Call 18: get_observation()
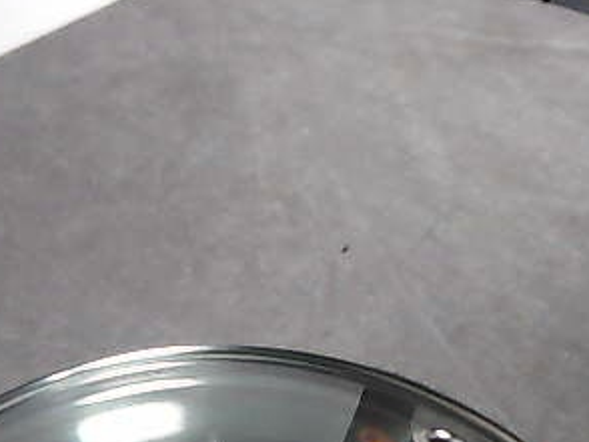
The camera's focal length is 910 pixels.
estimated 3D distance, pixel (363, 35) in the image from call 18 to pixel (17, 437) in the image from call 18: 522 millimeters
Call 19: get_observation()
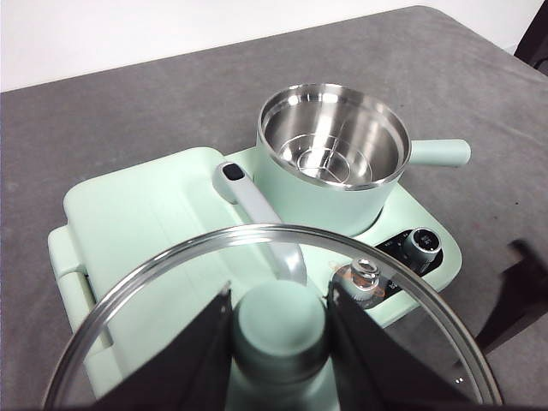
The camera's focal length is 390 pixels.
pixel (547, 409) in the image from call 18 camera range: 394 millimeters
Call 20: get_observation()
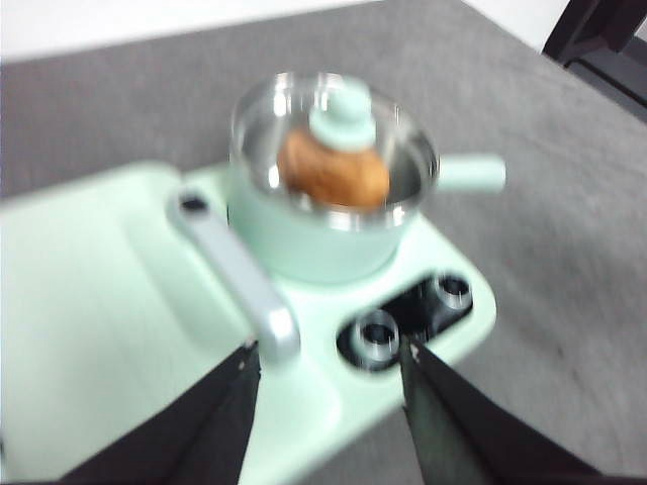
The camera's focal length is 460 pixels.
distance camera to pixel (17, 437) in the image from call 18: 189 millimeters
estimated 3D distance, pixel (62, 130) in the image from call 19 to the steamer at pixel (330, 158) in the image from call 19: 379 millimeters
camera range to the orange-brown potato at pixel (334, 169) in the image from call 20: 331 millimeters
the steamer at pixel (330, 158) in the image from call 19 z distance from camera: 465 millimeters
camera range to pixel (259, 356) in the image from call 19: 103 millimeters
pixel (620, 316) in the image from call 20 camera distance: 488 millimeters
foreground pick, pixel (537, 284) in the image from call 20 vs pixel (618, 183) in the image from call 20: Pixel (537, 284) in the image from call 20
